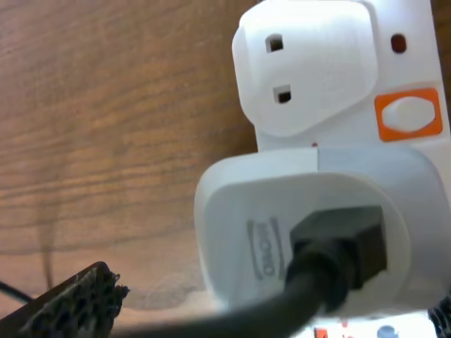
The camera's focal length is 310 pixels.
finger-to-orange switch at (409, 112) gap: 7.3 centimeters
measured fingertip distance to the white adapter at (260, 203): 2.9 centimeters
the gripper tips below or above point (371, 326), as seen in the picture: above
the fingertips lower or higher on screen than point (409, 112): lower
